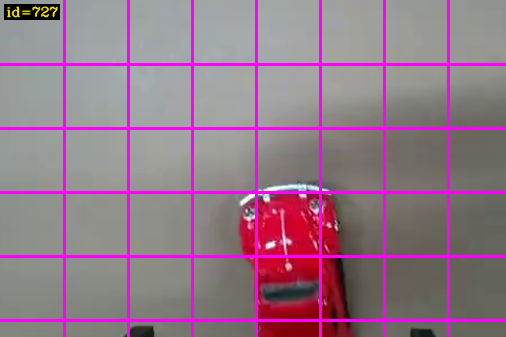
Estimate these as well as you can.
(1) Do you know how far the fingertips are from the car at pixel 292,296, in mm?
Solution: 31 millimeters
